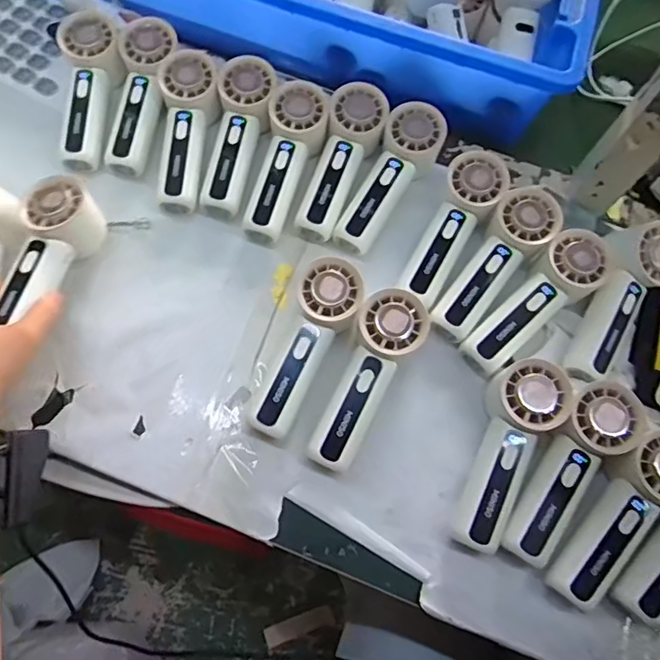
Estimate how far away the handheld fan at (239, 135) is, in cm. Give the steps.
Edges: (253, 55), (210, 212)
True span ≈ 15.5 cm
Apparent span = √((253 − 210)² + (212 − 55)²) = 163 px
Focal length ≈ 530 px
Depth = focal length × true span / apparent span = 530 × 15.5 / 163 = 50.4 cm
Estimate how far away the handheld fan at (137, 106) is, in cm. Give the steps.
Edges: (154, 17), (115, 171)
True span ≈ 15.5 cm
Apparent span = √((154 − 115)² + (171 − 17)²) = 159 px
Depth = focal length × true span / apparent span = 530 × 15.5 / 159 = 51.7 cm
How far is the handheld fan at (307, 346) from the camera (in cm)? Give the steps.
Edges: (346, 260), (260, 432)
True span ≈ 16.1 cm
Apparent span = √((346 − 260)² + (432 − 260)²) = 192 px
Depth = focal length × true span / apparent span = 530 × 16.1 / 192 = 44.4 cm
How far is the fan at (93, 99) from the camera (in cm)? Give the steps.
Edges: (89, 8), (93, 171)
True span ≈ 16.1 cm
Apparent span = √((93 − 89)² + (171 − 8)²) = 163 px
Depth = focal length × true span / apparent span = 530 × 16.1 / 163 = 52.3 cm
